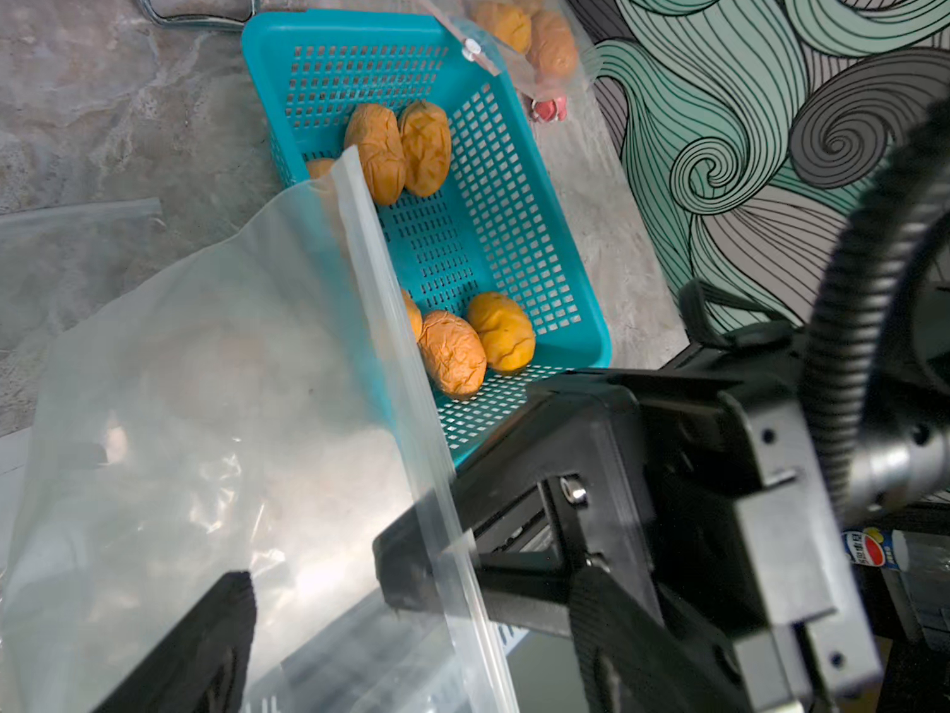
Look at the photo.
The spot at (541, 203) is 10.0 cm above the table.
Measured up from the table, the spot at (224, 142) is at 0.0 cm.
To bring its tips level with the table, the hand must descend 29.2 cm.
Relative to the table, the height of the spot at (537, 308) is 5.5 cm.
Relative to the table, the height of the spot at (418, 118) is 4.8 cm.
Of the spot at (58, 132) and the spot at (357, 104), the spot at (58, 132) is lower.
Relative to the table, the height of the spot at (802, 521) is 33.9 cm.
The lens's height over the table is 38.3 cm.
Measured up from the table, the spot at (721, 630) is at 32.3 cm.
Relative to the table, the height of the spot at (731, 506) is 33.1 cm.
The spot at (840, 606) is 33.9 cm above the table.
